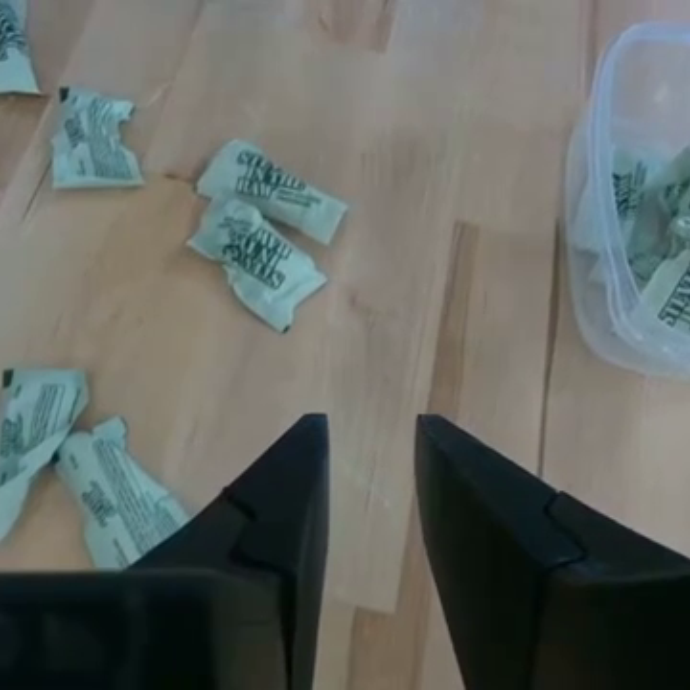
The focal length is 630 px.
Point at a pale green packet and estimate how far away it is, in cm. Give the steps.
Pixel: (43, 403)
Opposite edges: (10, 529), (50, 371)
Size in pixels = √((50 - 10)² + (529 - 371)²) = 163 px
Physical size ≈ 5.2 cm
Distance = focal length × physical size / size in pixels = 630 × 5.2 / 163 = 20.1 cm
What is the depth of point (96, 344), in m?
0.223
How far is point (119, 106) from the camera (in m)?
0.255
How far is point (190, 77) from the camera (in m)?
0.270
